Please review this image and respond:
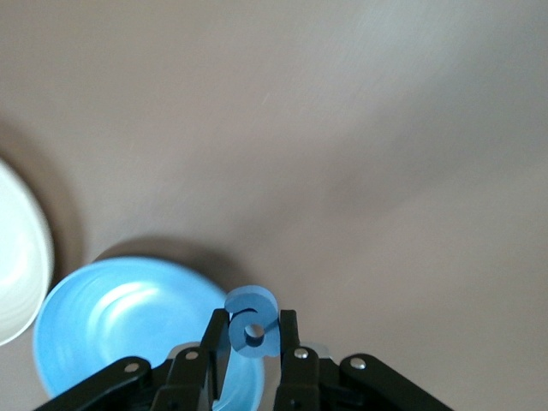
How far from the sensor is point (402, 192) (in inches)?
9.70

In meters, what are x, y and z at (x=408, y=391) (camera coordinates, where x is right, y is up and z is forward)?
(0.038, -0.053, 0.094)

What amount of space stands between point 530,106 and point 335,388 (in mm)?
232

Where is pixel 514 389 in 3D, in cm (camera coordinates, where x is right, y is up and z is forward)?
(20.3, -15.5, 28.0)

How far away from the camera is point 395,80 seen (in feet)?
0.74

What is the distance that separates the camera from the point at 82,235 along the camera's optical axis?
0.28 metres

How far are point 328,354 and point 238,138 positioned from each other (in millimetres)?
187

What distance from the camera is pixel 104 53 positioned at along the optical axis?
241 millimetres

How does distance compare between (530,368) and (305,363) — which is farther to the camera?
(530,368)

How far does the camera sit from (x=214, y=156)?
0.25 meters

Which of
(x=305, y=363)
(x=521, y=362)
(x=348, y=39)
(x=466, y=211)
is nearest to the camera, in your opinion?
(x=305, y=363)

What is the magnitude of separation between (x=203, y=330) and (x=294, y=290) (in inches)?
3.49

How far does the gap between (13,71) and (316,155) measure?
239 millimetres

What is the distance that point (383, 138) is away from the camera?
0.780 feet

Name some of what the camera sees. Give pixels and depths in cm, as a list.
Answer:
- cream plate (18, 257): 29.0 cm
- blue letter (253, 322): 14.9 cm
- blue plate (119, 334): 30.0 cm

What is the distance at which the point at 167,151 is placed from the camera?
25.5 centimetres

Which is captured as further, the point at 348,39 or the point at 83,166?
the point at 83,166

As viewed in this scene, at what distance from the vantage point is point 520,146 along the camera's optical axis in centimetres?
23.0
